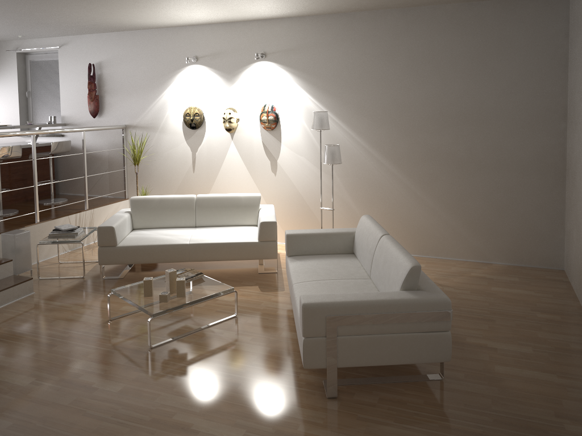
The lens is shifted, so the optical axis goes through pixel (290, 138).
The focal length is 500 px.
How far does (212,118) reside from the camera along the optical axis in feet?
21.3

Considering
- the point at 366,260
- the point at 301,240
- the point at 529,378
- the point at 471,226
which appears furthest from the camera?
the point at 471,226

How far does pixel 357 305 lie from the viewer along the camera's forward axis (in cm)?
291

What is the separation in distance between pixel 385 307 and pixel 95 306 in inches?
108

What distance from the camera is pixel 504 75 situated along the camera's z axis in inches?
205

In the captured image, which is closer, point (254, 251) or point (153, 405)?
point (153, 405)

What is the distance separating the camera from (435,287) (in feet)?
10.2

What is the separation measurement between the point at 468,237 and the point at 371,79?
80.7 inches

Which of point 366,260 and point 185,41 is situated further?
point 185,41

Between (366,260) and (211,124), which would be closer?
(366,260)

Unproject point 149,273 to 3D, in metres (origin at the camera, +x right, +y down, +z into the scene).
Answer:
(-1.48, 1.41, 5.21)

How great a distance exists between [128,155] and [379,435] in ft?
17.6

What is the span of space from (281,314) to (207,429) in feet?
4.94

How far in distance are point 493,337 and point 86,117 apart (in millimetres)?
6002

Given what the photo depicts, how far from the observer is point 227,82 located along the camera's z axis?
6.38 metres

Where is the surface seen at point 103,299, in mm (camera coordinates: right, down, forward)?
(-1706, 1464, 4519)

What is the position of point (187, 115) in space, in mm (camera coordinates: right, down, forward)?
(-1373, -304, 6586)

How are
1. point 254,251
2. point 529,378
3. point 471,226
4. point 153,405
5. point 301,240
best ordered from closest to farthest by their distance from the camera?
point 153,405, point 529,378, point 301,240, point 254,251, point 471,226

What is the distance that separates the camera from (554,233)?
5.14 m

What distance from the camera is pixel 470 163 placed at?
539 centimetres

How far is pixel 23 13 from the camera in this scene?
552 centimetres

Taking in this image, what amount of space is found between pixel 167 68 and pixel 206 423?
191 inches

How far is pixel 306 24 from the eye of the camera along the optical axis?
595 cm
